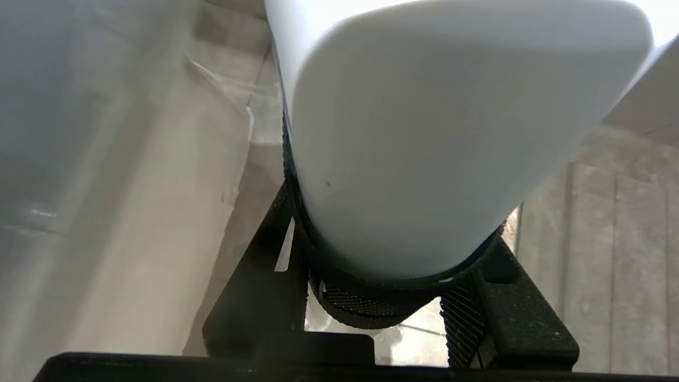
**Question:** Compare point x=441, y=343 with point x=225, y=53: which one is closer to the camera?
**Answer:** Pretty sure it's point x=441, y=343.

**Question:** From the camera, how far is point x=266, y=106?
**Answer:** 51.0 centimeters.

**Question:** If I'm looking through this camera, how far away is point x=242, y=82?
**Answer:** Estimated at 50.7 centimeters.

**Question:** What's the camera's distance to point x=237, y=114?
**Answer:** It's 49.1 centimeters away.

**Question:** In this image, is point x=246, y=33 over 20 centimeters away from the camera? Answer yes or no.
**Answer:** Yes.

